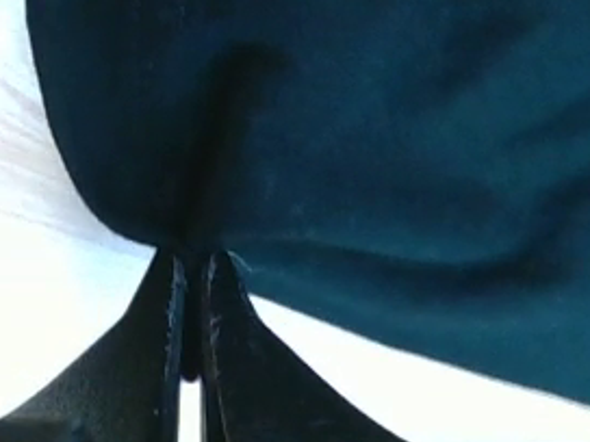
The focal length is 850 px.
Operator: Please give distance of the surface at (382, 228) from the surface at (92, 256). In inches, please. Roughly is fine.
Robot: 2 inches.
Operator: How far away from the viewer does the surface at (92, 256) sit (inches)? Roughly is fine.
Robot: 6 inches.
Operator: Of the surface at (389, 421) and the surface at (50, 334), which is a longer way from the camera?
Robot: The surface at (389, 421).
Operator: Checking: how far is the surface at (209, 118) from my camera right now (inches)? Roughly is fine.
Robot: 6 inches.
